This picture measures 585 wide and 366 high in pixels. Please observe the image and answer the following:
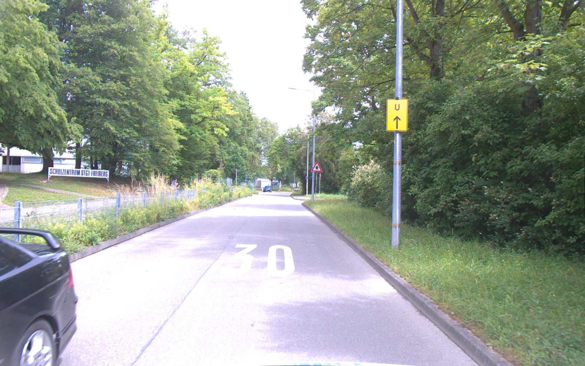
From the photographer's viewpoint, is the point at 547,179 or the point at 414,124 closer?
the point at 547,179

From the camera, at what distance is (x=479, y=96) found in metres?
9.43

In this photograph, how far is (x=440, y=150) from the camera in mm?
11048

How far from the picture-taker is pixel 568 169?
833 cm

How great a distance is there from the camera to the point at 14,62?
2279cm

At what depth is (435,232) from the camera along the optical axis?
12.1 metres

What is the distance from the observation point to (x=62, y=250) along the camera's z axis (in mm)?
3851

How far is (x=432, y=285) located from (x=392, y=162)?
8528mm

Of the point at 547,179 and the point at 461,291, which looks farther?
the point at 547,179

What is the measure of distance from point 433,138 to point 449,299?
5226 mm

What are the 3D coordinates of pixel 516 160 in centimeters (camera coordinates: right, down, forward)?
(399, -34, 895)

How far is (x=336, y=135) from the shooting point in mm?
28869

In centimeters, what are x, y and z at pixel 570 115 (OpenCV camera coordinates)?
(511, -116, 921)

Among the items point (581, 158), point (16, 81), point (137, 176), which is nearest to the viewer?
point (581, 158)

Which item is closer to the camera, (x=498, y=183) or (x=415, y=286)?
(x=415, y=286)

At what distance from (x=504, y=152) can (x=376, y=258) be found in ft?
9.84

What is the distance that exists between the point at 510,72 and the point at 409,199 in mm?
6990

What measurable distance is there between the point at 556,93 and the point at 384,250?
13.2 feet

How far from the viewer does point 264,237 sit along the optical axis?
13.5 m

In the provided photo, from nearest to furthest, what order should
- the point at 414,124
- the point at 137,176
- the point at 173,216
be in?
1. the point at 414,124
2. the point at 173,216
3. the point at 137,176

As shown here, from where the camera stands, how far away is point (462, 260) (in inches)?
281

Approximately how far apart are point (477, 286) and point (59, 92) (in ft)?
106

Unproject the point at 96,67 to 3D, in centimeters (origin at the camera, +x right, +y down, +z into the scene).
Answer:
(-1492, -799, 3656)
